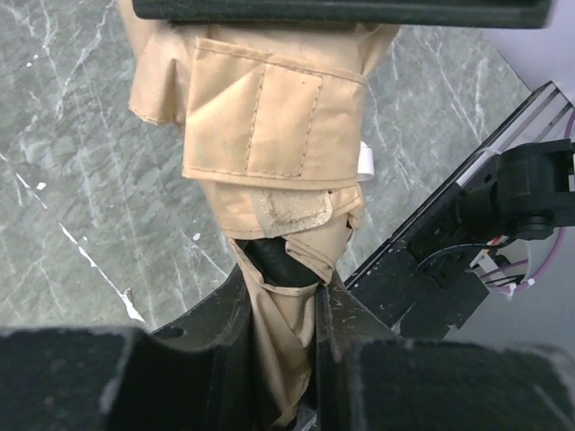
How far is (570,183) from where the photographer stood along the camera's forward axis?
324 millimetres

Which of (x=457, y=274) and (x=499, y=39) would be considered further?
(x=499, y=39)

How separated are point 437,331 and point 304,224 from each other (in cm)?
38.6

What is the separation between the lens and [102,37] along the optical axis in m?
0.406

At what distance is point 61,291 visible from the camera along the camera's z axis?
1.125 ft

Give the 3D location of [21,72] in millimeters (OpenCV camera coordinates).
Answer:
(-249, -135, 378)

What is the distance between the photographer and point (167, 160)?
394 mm

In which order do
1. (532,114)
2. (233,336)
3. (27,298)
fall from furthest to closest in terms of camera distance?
(532,114), (27,298), (233,336)

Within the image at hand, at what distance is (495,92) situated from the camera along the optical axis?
53.9 centimetres

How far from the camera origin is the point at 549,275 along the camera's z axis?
1.582 ft

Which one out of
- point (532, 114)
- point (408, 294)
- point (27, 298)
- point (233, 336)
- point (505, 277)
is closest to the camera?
point (233, 336)

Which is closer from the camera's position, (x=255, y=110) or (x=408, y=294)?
(x=255, y=110)

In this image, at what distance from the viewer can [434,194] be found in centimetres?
47.4

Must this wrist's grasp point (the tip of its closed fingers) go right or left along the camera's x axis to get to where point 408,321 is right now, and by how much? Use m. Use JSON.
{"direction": "right", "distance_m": 0.129}

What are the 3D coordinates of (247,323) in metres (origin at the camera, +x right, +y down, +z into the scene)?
(-0.009, 0.024, 0.087)

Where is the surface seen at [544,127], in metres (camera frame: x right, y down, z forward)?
(0.380, -0.131, 0.546)

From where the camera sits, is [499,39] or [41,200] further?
[499,39]

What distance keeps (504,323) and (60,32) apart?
22.75 inches

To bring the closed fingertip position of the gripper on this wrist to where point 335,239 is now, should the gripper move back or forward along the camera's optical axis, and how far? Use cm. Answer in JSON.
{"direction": "back", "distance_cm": 4.9}

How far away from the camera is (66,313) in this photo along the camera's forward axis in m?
0.340

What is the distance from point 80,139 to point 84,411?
0.398m

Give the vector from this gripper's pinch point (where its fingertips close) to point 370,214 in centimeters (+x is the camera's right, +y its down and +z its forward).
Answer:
(9.2, -2.0, 28.9)

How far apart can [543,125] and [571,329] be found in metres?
0.291

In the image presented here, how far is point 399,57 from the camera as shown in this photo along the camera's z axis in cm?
50.5

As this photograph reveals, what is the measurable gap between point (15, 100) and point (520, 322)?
23.26 inches

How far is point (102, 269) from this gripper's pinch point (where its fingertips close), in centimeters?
26.7

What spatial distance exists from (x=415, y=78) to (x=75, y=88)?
15.63 inches
